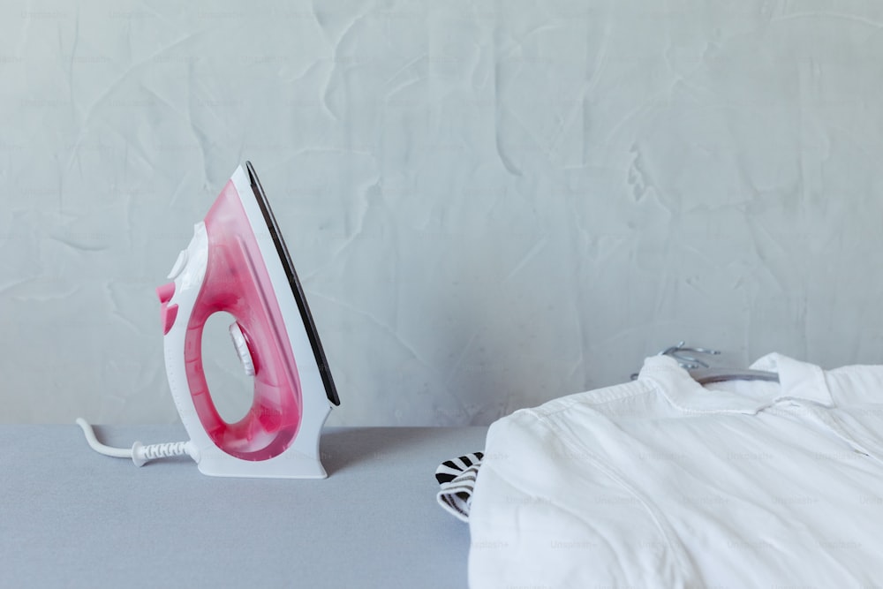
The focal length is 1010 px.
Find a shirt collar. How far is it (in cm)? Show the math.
Location: (738, 390)
Edge pixels: (639, 380), (826, 387)
Size in the image = sqrt((826 - 639)^2 + (387 - 380)^2) = 187 px
Real size: about 17.3 cm
Distance = focal length * real size / size in the image = 1010 * 17.3 / 187 = 93.4 cm
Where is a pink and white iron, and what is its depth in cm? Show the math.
Location: (260, 342)
Edge pixels: (237, 169), (252, 474)
Size in the image = sqrt((252 - 237)^2 + (474 - 169)^2) = 305 px
Real size: about 27.1 cm
Distance = focal length * real size / size in the image = 1010 * 27.1 / 305 = 89.7 cm
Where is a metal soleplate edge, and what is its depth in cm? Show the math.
Location: (293, 285)
Edge pixels: (249, 162), (337, 403)
Size in the image = sqrt((337 - 249)^2 + (403 - 162)^2) = 257 px
Real size: about 22.2 cm
Distance = focal length * real size / size in the image = 1010 * 22.2 / 257 = 87.2 cm
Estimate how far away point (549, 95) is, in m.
1.076
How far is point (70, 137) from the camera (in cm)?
108.0
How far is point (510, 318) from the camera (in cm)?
111.8
